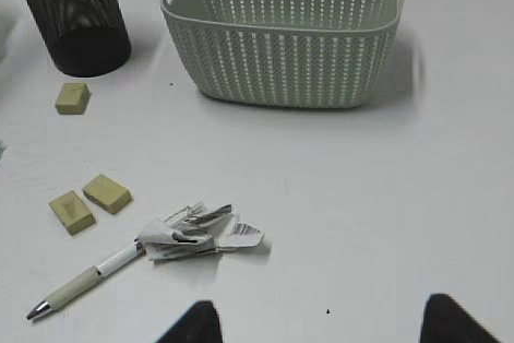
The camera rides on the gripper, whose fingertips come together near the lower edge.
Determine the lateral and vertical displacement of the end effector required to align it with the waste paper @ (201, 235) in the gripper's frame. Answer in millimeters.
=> The gripper should go 89 mm left and 102 mm down.
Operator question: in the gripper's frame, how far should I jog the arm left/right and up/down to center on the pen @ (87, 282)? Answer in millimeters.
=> The alignment correction needed for the pen @ (87, 282) in gripper coordinates is 164 mm left and 121 mm down.
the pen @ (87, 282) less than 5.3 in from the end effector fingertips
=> no
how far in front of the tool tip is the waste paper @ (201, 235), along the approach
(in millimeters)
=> Around 273 mm forward.
